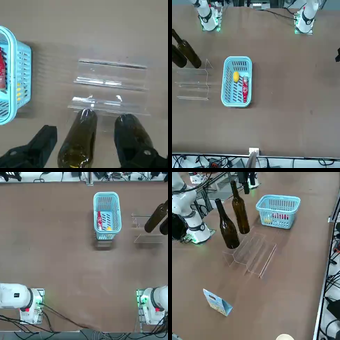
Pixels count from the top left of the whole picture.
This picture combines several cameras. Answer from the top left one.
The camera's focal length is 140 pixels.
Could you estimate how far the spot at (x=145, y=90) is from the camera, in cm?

57.6 cm

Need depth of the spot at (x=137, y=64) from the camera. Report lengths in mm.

566 mm

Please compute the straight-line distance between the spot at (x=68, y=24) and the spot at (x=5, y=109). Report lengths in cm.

43.1 cm

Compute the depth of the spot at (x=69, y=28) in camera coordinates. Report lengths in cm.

58.2 cm

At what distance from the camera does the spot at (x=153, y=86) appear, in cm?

57.0 cm

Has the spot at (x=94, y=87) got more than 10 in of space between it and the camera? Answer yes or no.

Yes

